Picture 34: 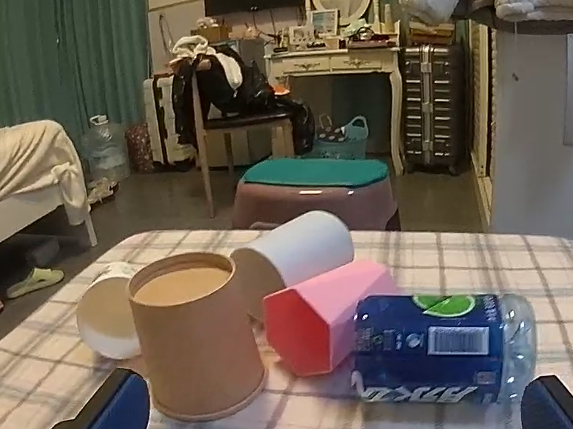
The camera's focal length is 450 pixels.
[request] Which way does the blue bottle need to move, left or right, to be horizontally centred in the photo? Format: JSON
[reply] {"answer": "left"}
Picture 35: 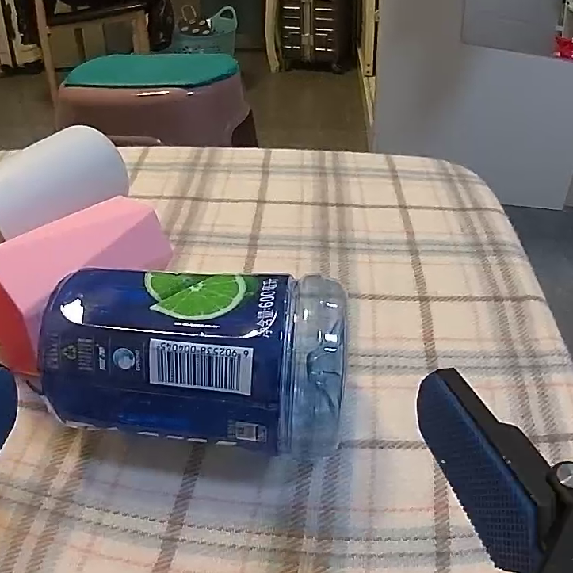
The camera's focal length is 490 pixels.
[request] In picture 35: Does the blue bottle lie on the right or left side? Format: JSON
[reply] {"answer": "left"}
